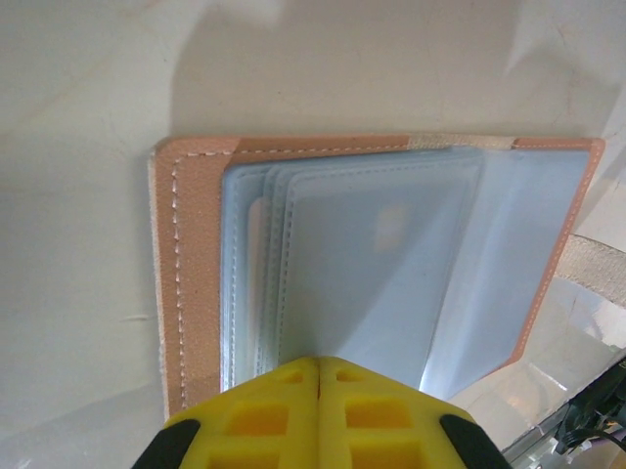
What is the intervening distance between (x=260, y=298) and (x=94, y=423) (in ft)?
0.15

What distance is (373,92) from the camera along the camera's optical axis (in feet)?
0.28

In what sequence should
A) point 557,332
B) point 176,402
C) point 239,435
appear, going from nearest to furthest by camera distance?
point 239,435, point 176,402, point 557,332

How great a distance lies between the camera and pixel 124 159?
0.210ft

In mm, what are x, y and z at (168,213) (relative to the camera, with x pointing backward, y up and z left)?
(-69, 4, 26)

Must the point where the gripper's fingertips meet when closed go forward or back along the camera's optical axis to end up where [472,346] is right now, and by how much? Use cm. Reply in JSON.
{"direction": "forward", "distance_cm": 5.6}

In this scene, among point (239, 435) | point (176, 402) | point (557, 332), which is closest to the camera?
point (239, 435)

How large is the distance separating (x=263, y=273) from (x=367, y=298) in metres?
0.03

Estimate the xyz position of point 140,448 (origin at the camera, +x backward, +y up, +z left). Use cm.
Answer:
(-9.2, -5.2, 4.2)

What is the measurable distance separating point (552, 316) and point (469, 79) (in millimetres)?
163

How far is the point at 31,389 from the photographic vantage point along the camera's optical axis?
72 mm

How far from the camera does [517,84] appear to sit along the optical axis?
0.11m

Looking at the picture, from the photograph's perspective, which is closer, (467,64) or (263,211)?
(263,211)

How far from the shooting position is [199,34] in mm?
62

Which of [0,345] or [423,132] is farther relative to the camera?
[423,132]

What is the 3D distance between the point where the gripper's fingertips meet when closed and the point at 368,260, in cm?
3.1

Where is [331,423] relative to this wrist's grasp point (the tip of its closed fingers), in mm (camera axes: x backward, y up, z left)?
(31, 4, -1)

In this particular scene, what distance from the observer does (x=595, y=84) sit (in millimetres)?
134

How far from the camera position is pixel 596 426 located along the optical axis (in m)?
0.37

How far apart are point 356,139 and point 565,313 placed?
0.656 feet

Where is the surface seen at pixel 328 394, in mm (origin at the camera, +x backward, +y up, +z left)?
(-72, -30, -3)

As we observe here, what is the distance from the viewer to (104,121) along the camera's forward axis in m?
0.06

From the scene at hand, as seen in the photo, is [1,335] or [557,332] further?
[557,332]

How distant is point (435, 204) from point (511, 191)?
36mm

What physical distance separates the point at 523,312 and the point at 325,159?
0.13 meters

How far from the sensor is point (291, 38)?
0.07 metres

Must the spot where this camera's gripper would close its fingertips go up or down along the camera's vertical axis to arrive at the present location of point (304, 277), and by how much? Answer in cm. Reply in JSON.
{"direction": "up", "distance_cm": 2.5}
